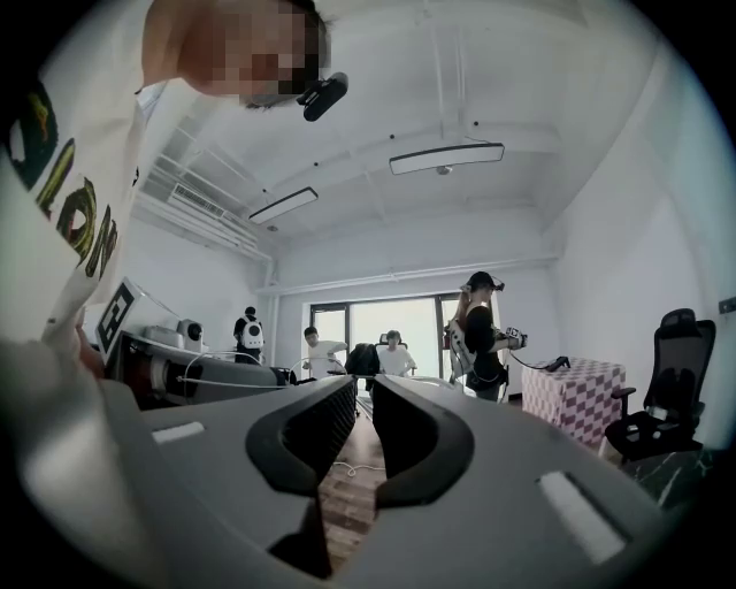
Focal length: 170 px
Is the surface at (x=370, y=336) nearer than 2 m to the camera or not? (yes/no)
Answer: no
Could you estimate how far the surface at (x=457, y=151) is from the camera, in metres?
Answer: Maybe 1.439 m.
